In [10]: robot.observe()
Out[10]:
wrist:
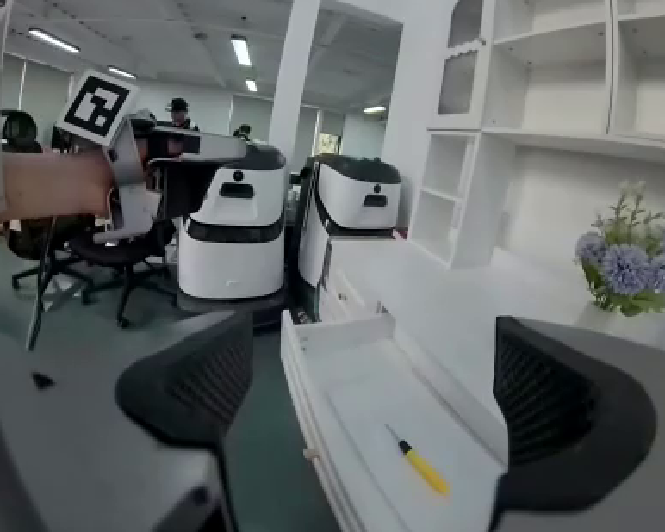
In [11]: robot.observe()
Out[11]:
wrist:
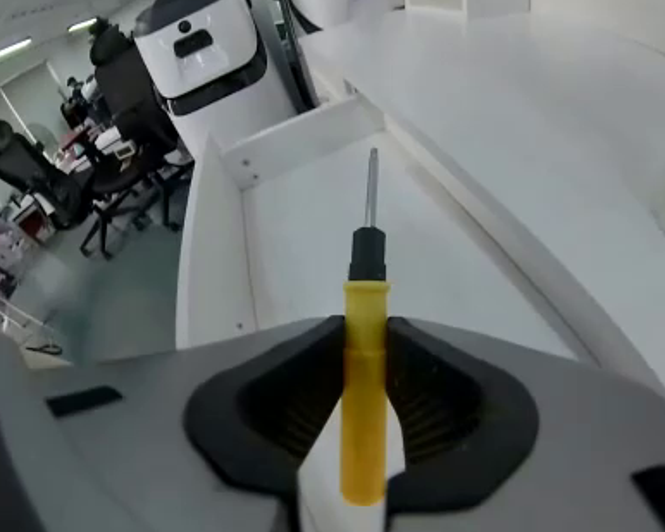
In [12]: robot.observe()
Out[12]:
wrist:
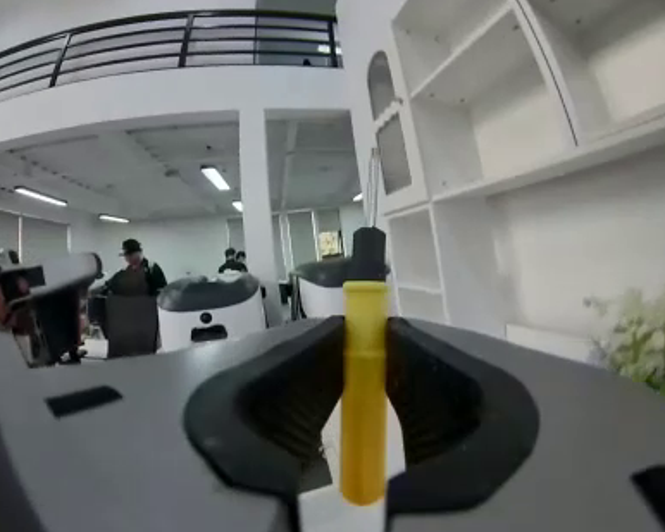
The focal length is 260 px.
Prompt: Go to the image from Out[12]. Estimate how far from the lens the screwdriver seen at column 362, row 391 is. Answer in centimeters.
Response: 11.4

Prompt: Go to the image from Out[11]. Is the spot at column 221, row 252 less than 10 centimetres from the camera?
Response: no

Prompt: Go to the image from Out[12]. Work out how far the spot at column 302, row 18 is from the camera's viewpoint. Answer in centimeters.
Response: 199.2

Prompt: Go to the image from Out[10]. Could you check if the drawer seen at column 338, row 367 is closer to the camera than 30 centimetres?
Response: no

